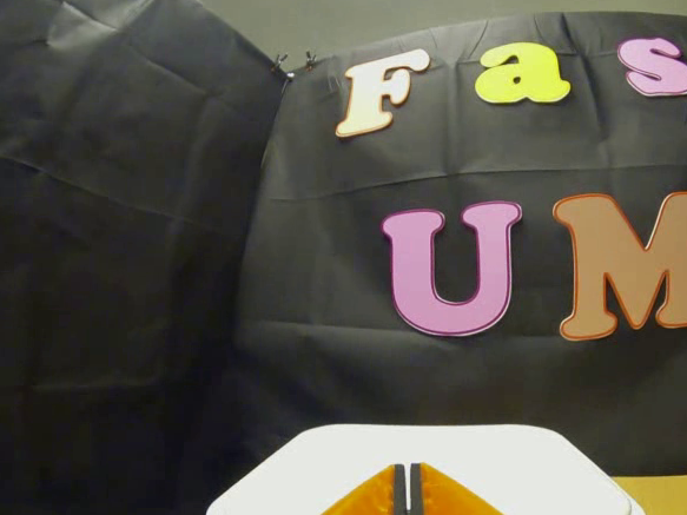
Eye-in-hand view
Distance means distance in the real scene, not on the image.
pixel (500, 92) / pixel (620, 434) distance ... 85 cm.
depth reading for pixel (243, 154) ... 93 cm.
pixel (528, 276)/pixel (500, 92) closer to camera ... Pixel (528, 276).
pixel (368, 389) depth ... 76 cm.
